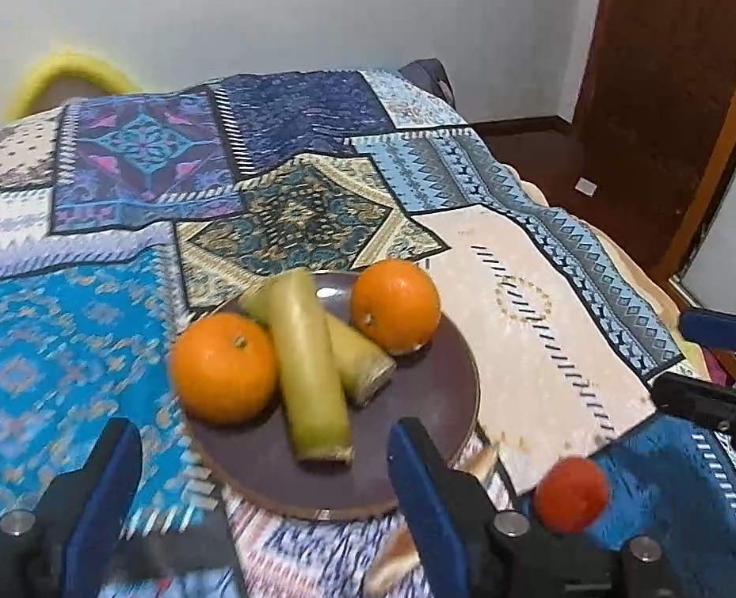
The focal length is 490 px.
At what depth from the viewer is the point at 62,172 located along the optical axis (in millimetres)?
420

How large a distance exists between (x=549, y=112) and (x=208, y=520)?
2383mm

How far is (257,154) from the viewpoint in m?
0.531

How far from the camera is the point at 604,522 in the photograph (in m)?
0.273

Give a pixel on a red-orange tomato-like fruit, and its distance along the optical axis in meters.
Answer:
[570, 493], 0.249 meters

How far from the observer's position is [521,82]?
191.2 cm

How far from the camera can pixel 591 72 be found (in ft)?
6.199

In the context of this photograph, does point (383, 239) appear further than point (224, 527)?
Yes

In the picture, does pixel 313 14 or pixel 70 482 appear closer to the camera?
pixel 70 482

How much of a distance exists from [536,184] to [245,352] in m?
1.751

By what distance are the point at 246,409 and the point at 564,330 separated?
268 millimetres

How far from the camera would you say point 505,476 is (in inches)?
11.32

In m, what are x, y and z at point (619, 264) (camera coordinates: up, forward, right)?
(0.036, 0.477, 0.276)

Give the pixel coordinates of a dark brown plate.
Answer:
(424,417)

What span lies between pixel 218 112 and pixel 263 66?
0.860 meters

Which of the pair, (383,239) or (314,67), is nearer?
(383,239)

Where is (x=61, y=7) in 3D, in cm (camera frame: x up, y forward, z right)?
(74.0, 86.8, -71.3)

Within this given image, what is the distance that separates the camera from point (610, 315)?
41.5 centimetres

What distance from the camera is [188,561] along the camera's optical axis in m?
0.217
